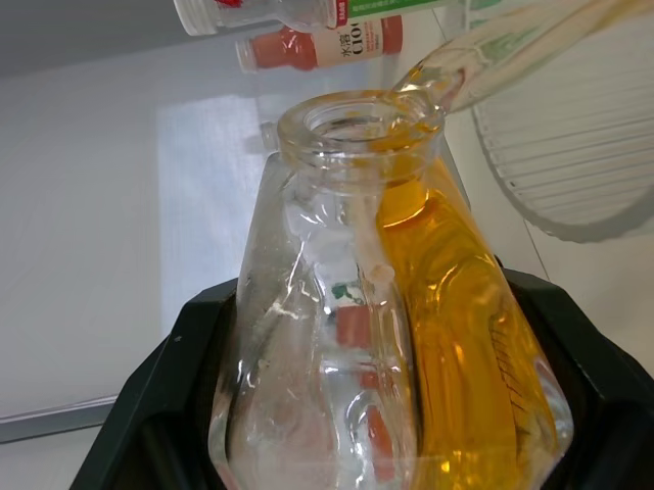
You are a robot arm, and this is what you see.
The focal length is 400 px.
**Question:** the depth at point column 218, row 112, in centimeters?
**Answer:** 67.6 centimeters

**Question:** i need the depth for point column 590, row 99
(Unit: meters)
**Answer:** 0.184 meters

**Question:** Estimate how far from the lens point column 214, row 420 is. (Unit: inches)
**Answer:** 2.5 inches

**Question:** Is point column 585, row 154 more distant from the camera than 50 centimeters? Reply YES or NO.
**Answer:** NO

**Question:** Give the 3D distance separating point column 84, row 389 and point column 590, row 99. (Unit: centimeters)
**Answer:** 57.9 centimeters

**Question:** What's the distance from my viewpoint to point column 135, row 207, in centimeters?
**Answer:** 59.6 centimeters

